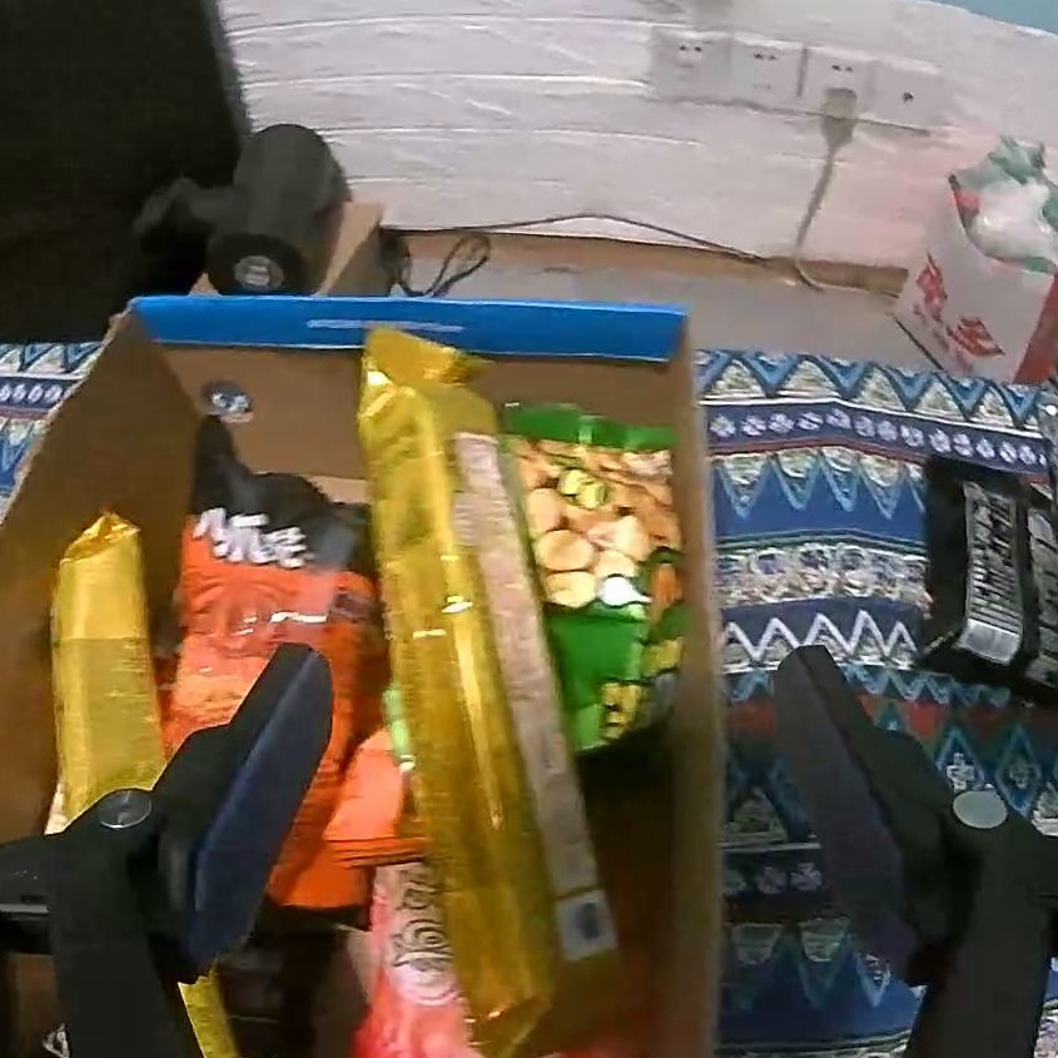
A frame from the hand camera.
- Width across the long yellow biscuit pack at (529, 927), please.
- 4.2 centimeters.
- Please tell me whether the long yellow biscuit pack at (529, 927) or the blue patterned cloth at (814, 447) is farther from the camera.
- The blue patterned cloth.
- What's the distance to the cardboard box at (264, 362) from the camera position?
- 30.0 centimeters.
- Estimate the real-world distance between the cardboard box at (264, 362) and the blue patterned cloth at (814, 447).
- 24.6 centimeters.
